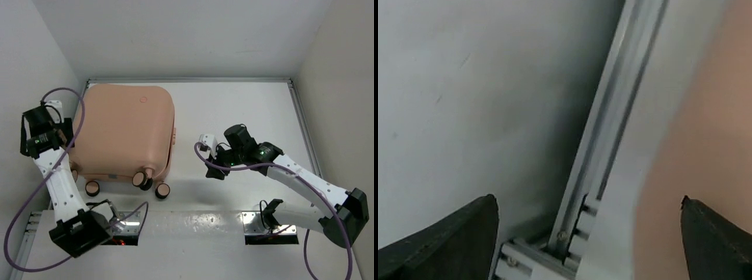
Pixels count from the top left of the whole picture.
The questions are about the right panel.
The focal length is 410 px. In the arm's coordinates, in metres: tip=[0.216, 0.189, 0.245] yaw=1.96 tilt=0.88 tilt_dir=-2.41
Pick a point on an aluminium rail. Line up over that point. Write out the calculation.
Aluminium rail: at (624, 84)
Going straight down, the gripper lands at: (697, 163)
Gap right in the image ≈ -0.070 m
Gap up in the image ≈ 0.075 m
Image right, in the arm's axes = (cos(yaw), sin(yaw)) = (cos(1.96), sin(1.96)) = (-0.379, 0.925)
Image up, in the arm's axes = (-sin(yaw), cos(yaw)) = (-0.925, -0.379)
Move = gap right * image right + gap up * image up = -0.070 * (-0.379, 0.925) + 0.075 * (-0.925, -0.379) = (-0.043, -0.093) m
Target = tip + move = (0.216, 0.189) + (-0.043, -0.093) = (0.173, 0.096) m
Length of the move = sqrt((-0.043)^2 + (-0.093)^2) = 0.102 m
Lined up before the move (within 0.02 m)? 0.102 >= 0.02, so no
